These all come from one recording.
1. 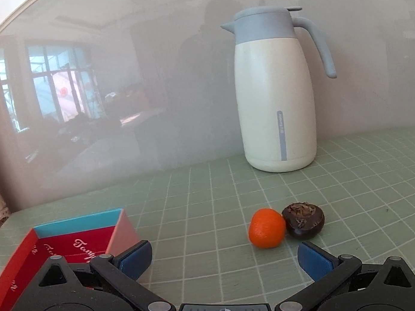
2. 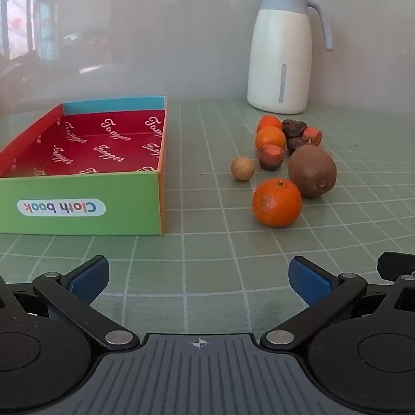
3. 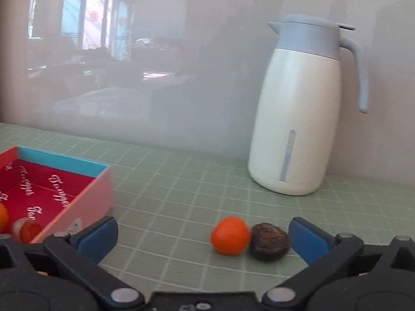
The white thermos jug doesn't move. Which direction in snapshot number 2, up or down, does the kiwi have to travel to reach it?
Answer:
up
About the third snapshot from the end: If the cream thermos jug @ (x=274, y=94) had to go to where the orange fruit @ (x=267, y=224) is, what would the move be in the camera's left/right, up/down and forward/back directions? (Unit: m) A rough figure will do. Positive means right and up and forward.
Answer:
(-0.03, -0.17, -0.09)
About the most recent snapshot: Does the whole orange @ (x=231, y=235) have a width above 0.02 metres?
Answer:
yep
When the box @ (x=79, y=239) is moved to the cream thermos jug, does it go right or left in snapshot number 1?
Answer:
right
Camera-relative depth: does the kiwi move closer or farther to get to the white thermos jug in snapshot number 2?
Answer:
farther
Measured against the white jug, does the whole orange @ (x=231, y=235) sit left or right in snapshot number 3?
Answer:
left
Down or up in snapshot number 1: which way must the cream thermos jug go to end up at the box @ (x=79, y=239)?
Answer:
down
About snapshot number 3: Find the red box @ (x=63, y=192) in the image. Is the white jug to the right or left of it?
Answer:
right
